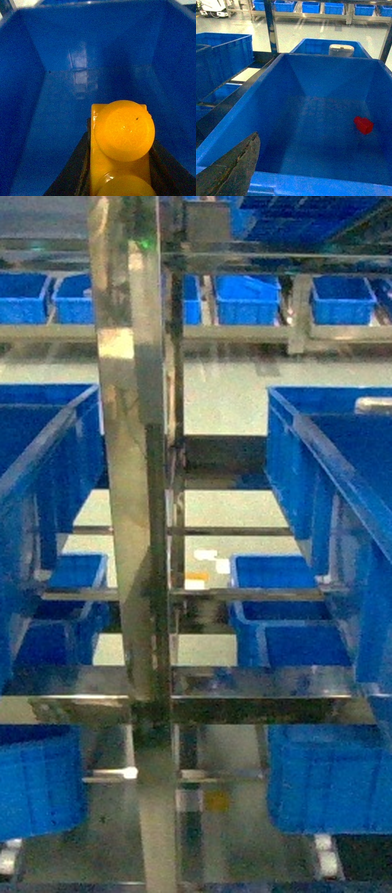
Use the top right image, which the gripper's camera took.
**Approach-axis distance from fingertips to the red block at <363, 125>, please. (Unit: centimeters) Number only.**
30.9

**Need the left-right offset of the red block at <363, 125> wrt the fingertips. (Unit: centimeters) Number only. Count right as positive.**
+13.6

